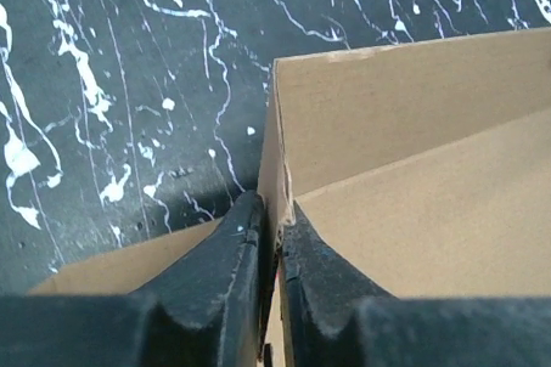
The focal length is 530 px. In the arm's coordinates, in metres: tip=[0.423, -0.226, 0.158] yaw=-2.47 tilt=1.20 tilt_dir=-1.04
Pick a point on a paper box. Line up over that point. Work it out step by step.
Paper box: pixel (496, 174)
Spot straight below the gripper: (180, 252)
Offset right in the picture ~ 0.134 m
Offset up in the picture ~ 0.034 m
Picture right, in the arm's axes = (cos(yaw), sin(yaw)) = (cos(-2.47), sin(-2.47)) = (-0.783, -0.622)
Picture up, in the arm's axes = (-sin(yaw), cos(yaw)) = (0.622, -0.783)
Move = offset right * picture right + offset up * picture up = 0.134 * (-0.783, -0.622) + 0.034 * (0.622, -0.783) = (-0.084, -0.110) m
Goal = tip + move = (0.423, -0.226) + (-0.084, -0.110) = (0.339, -0.336) m
Length of the move = sqrt((-0.084)**2 + (-0.110)**2) = 0.138 m
Lined up already (within 0.02 m)? 0.138 >= 0.02, so no
